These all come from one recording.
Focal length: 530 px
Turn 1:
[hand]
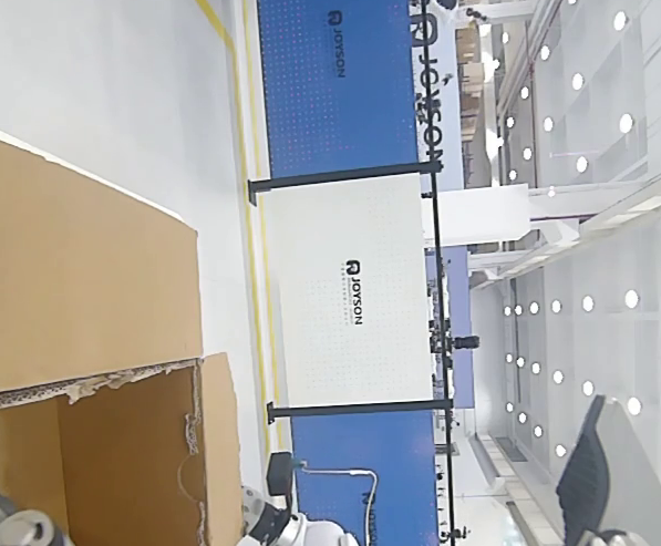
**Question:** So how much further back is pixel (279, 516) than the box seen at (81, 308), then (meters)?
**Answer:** 0.43 meters farther.

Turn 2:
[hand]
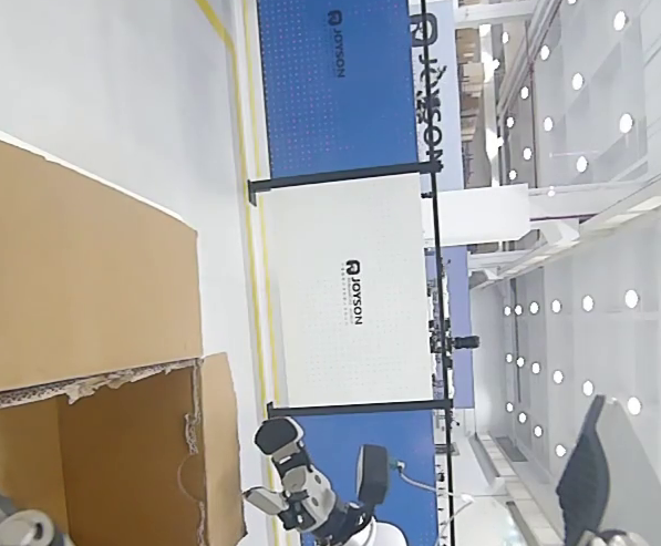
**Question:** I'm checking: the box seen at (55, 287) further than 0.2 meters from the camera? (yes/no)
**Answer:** yes

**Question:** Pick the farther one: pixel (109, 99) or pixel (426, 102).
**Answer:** Pixel (426, 102) is deeper.

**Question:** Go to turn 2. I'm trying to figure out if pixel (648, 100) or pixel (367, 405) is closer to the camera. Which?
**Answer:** That's pixel (367, 405).

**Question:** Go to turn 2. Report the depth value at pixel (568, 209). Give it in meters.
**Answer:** 5.58 meters, roughly.

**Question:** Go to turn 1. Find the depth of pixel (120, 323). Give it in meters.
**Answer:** Roughly 0.34 meters.

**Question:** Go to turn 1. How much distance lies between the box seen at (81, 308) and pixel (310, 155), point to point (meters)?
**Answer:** 3.10 meters

